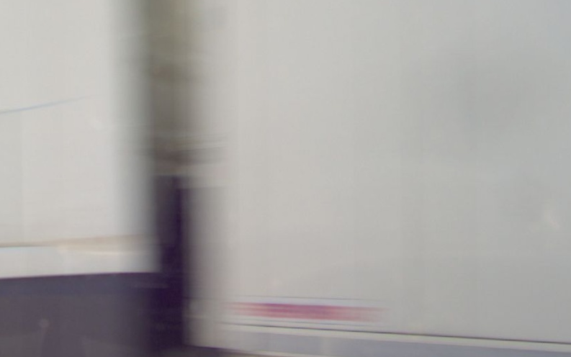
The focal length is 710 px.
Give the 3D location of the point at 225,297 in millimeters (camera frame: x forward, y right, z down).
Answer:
(2106, -181, 344)

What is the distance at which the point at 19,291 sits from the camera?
2469 mm

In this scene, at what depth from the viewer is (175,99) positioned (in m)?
2.28

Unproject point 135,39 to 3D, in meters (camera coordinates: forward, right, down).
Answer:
(2.37, -0.51, -0.45)

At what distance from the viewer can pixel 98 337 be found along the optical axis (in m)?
2.26

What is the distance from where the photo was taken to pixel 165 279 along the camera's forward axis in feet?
7.30

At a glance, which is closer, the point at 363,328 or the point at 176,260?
the point at 363,328

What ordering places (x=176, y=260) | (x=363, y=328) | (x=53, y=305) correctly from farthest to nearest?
(x=53, y=305)
(x=176, y=260)
(x=363, y=328)

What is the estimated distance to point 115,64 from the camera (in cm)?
240

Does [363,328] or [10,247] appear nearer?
[363,328]

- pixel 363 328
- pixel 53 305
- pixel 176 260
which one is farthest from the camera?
pixel 53 305

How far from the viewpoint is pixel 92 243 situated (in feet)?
7.74

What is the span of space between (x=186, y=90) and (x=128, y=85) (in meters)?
0.24

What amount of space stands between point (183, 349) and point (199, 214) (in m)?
0.41

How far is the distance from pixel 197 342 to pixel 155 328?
15cm

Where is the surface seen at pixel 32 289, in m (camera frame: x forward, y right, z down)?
(2.44, -0.91, 0.38)

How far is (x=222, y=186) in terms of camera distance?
2.21 meters

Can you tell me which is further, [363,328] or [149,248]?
[149,248]

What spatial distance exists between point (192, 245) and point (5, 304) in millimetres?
828

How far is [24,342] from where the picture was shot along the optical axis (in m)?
2.37

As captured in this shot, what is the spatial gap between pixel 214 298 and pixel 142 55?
83 cm

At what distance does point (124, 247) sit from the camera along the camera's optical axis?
2.32 meters

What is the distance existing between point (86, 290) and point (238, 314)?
0.61 meters
